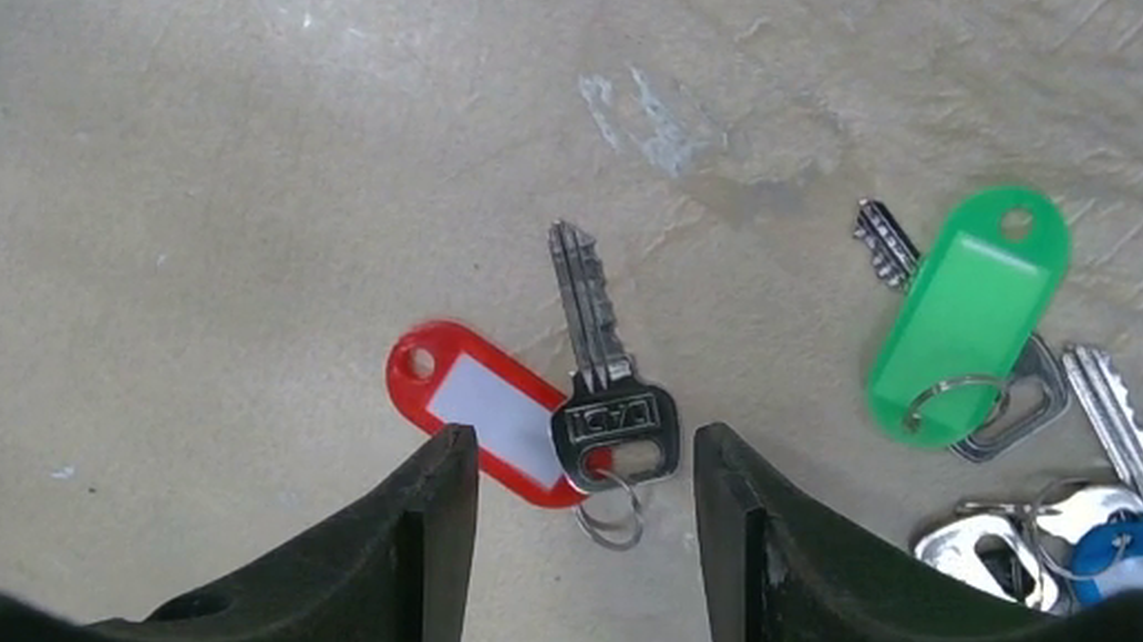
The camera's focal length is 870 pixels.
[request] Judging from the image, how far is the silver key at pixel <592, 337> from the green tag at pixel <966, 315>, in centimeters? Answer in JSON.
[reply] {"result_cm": 6.7}
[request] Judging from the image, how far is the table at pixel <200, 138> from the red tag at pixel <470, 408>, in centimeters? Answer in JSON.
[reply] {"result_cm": 7.4}
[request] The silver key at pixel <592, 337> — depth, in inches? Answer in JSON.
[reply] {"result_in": 6.6}
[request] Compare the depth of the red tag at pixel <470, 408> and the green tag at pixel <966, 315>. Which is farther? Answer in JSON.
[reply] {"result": "red tag"}
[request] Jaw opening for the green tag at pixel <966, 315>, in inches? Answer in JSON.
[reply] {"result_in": 0.9}
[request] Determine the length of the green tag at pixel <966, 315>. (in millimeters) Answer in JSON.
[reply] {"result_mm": 48}
